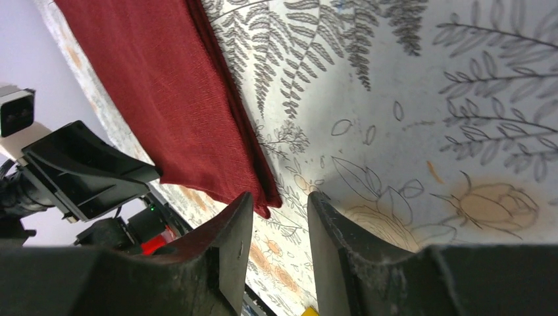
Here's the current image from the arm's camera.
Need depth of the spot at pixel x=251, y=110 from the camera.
about 15.4 cm

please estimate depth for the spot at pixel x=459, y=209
about 9.1 cm

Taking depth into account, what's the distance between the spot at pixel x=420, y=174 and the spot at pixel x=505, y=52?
about 4.4 cm

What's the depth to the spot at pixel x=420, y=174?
about 9.6 cm

